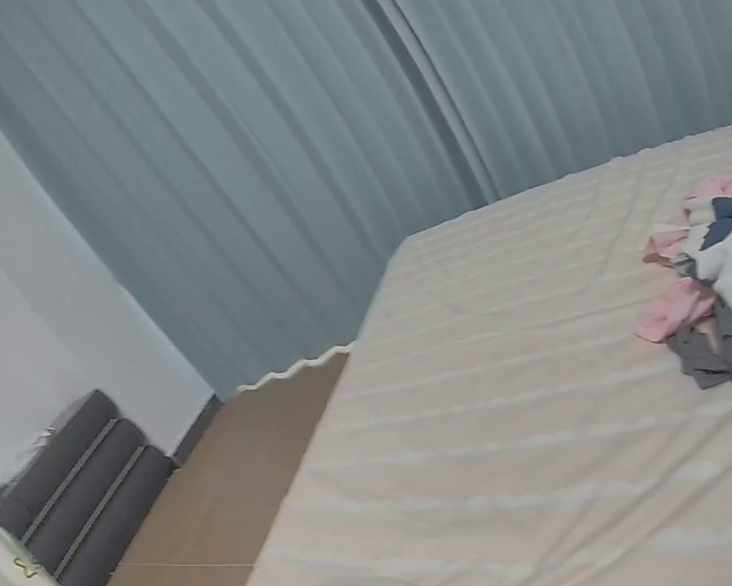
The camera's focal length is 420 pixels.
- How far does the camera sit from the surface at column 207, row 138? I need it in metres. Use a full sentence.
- The surface at column 207, row 138 lies at roughly 1.5 m from the camera.
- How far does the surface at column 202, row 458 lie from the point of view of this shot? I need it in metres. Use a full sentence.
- From the lens, the surface at column 202, row 458 is about 1.8 m away.
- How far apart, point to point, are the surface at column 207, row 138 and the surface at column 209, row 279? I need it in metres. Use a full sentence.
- The surface at column 207, row 138 and the surface at column 209, row 279 sit about 0.6 m from each other.
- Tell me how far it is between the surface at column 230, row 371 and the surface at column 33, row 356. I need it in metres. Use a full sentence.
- From the surface at column 230, row 371 to the surface at column 33, row 356 it is 1.0 m.
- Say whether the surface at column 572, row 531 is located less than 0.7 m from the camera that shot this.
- Yes.
